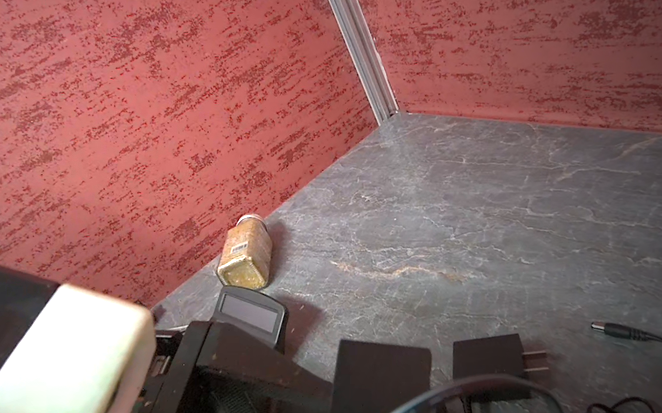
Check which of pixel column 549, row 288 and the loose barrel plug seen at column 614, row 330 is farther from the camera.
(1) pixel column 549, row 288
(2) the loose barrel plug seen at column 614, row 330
1

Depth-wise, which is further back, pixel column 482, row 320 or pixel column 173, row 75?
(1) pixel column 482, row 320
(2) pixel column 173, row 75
2

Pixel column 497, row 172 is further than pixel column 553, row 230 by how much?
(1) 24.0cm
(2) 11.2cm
2

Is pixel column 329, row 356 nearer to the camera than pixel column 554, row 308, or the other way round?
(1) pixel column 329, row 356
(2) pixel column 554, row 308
2

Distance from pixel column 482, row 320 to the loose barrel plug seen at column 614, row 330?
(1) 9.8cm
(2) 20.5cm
1

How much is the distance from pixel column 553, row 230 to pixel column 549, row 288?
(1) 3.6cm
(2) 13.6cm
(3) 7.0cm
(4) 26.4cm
3

